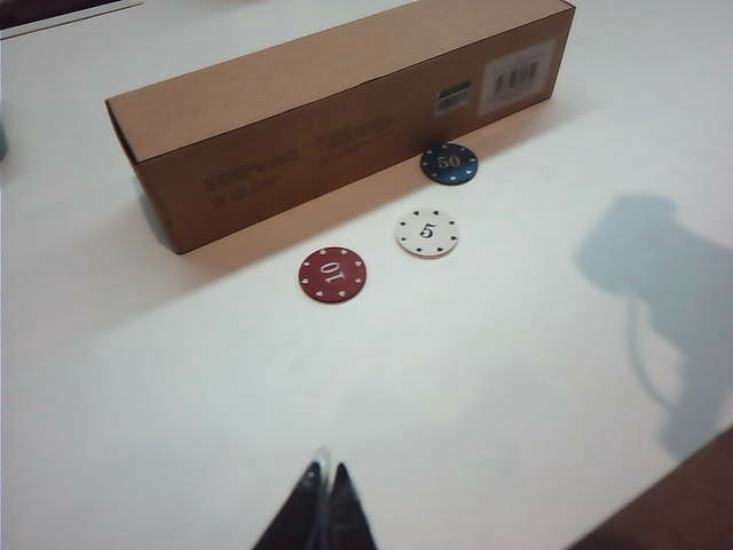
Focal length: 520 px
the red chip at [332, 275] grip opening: 3.7 centimetres
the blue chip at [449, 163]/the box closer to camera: the box
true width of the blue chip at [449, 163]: 3.8 centimetres
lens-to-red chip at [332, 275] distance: 29.0 centimetres
